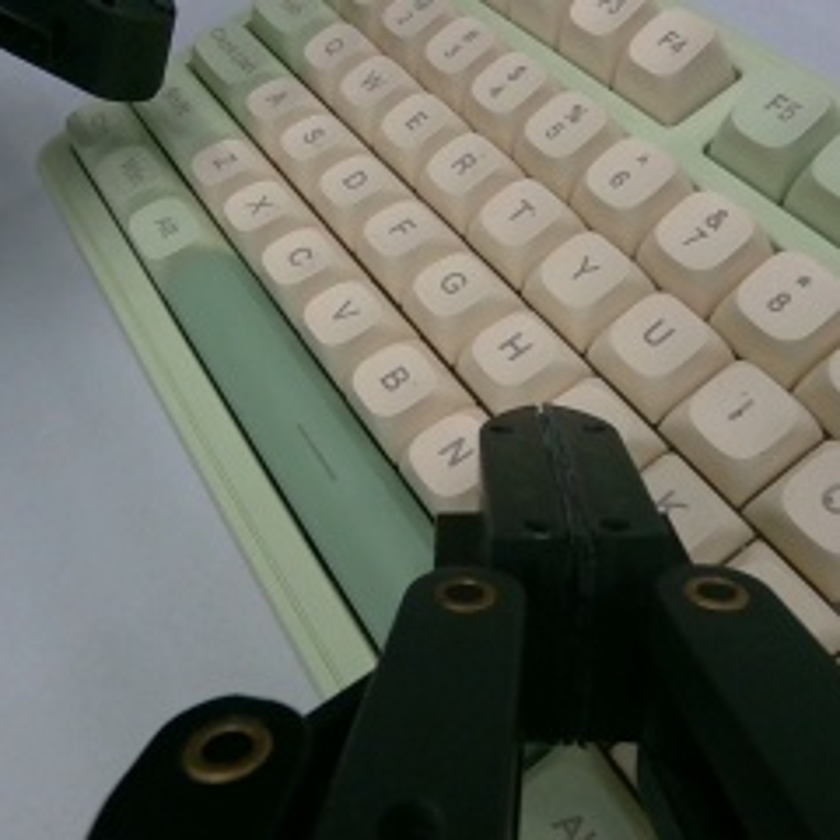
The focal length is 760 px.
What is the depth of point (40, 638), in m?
0.15
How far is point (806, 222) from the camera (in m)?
0.13
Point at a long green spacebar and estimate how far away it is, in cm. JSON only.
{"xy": [358, 516], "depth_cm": 12.3}
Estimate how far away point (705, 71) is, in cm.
14.9
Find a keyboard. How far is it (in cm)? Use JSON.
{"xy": [446, 211], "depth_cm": 15.5}
